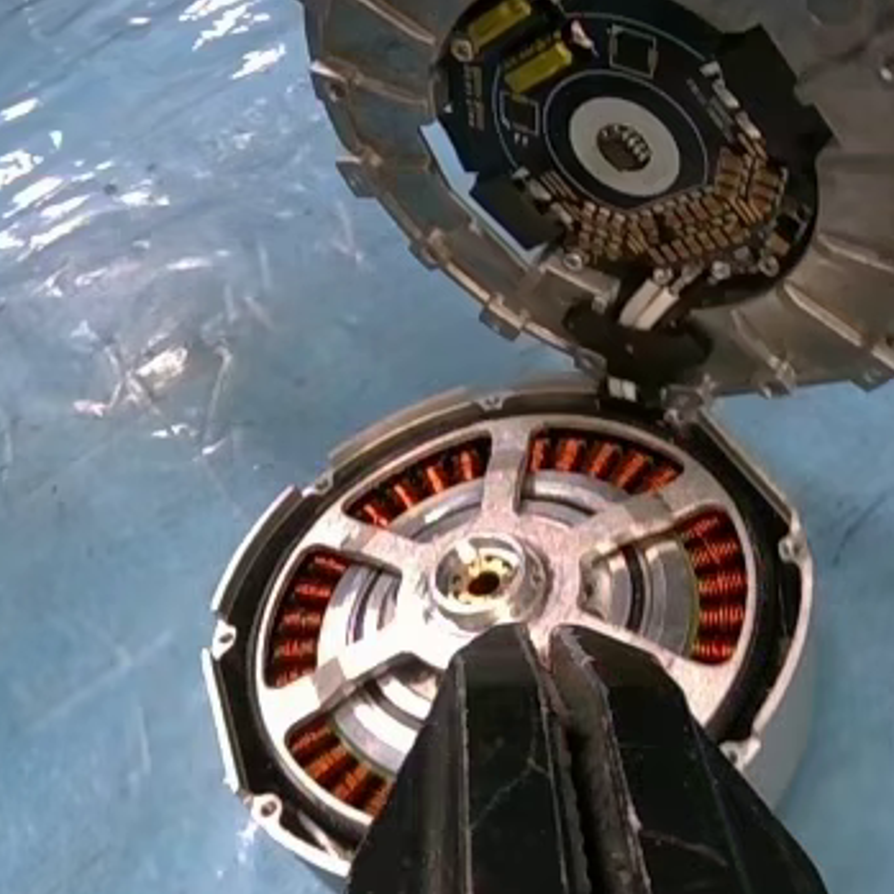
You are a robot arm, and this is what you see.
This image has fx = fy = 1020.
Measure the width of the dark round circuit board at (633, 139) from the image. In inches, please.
2.0 inches
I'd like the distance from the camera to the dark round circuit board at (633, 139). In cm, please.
12.8 centimeters
